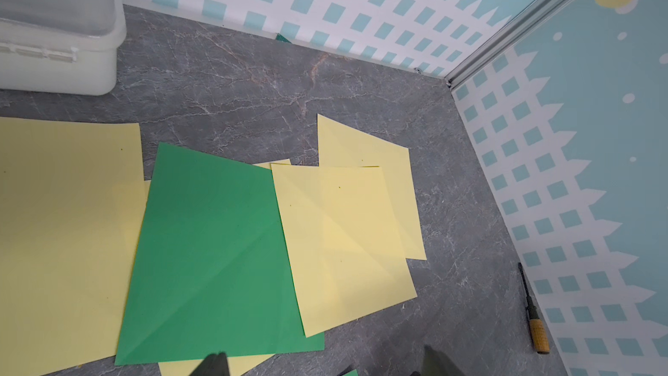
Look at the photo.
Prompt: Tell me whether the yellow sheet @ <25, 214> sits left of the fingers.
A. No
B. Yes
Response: B

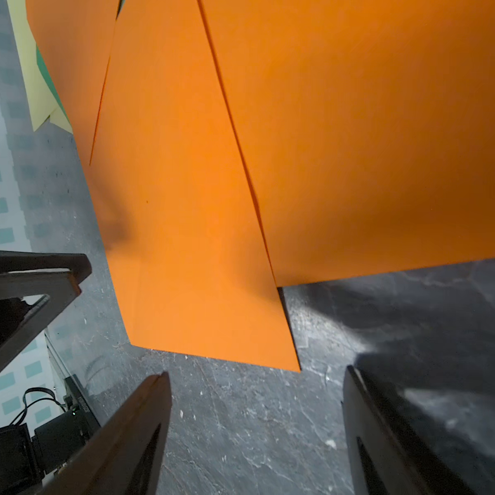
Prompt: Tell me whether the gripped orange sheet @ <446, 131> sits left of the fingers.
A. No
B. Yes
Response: A

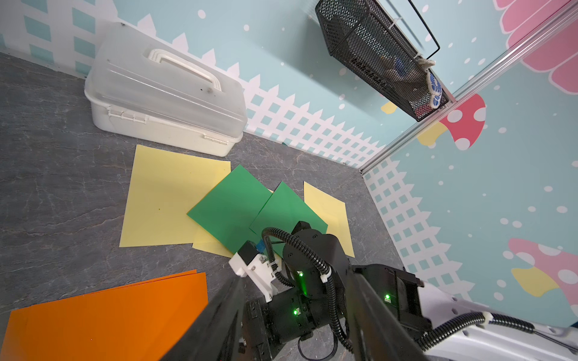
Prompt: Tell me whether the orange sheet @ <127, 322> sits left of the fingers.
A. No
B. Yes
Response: B

